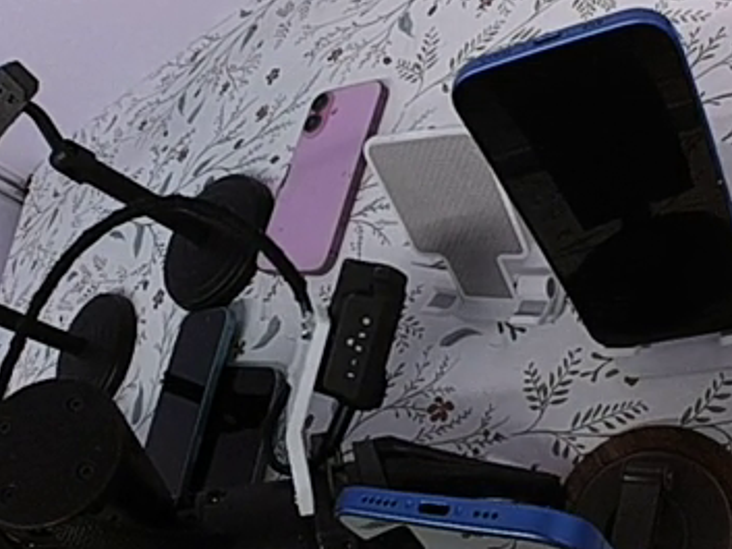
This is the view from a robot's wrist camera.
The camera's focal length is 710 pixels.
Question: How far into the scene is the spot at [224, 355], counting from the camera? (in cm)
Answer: The depth is 46.0 cm.

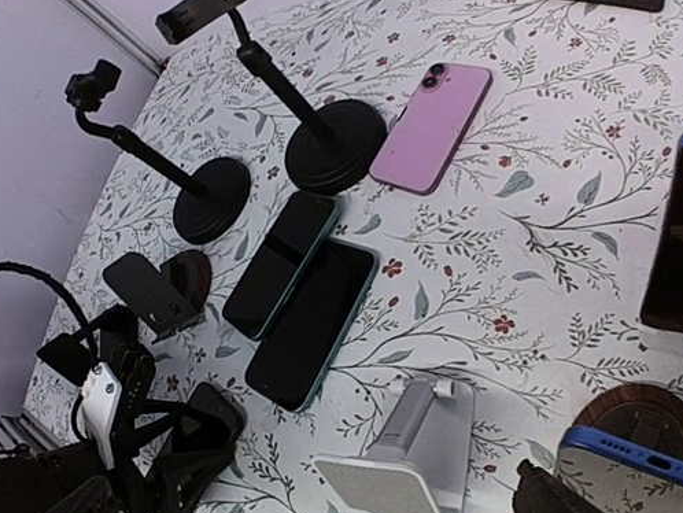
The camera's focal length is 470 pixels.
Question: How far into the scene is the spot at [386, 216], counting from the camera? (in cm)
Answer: The depth is 40.5 cm.

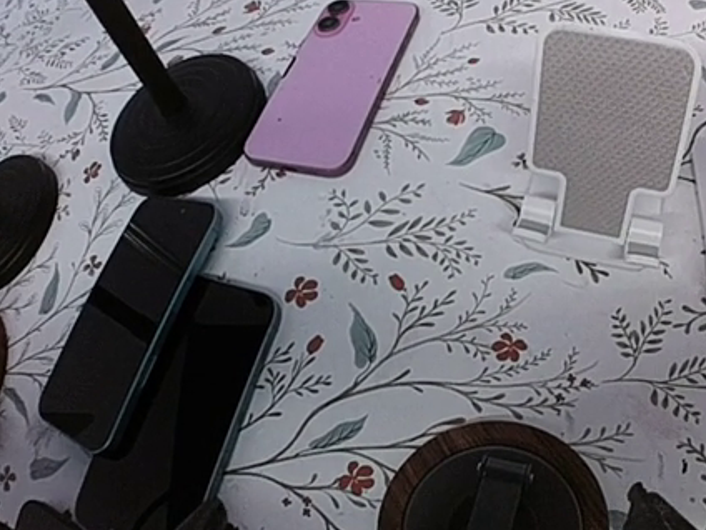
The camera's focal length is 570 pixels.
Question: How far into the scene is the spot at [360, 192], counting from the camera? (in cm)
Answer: The depth is 30.2 cm.

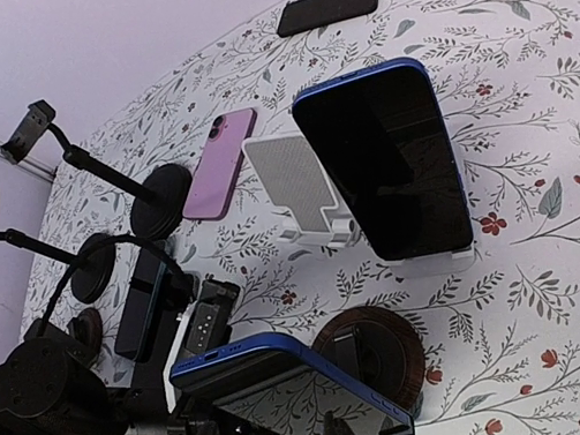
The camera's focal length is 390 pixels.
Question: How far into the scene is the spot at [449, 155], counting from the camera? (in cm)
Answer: The depth is 19.5 cm.

